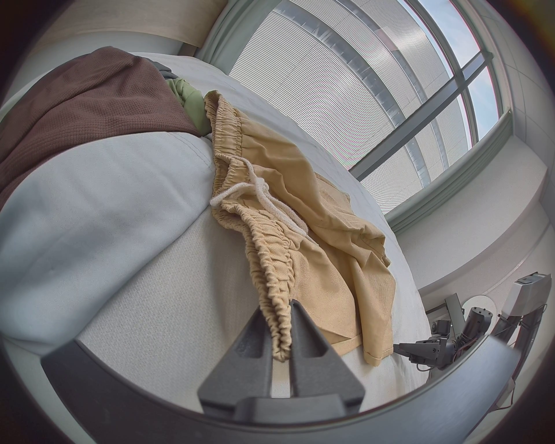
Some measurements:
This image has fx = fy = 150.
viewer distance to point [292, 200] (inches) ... 6.6
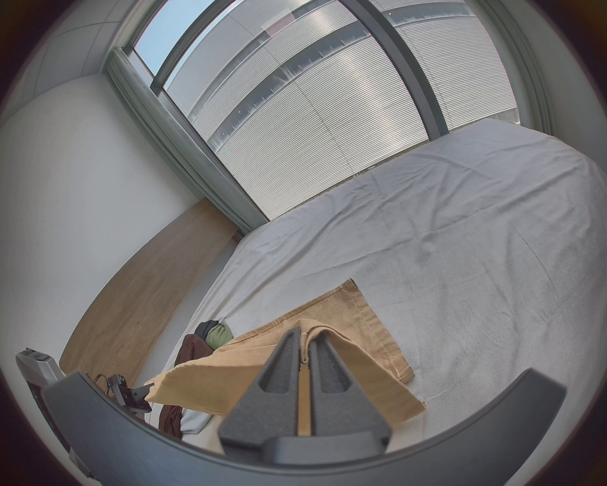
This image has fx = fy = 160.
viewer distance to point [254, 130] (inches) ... 34.4
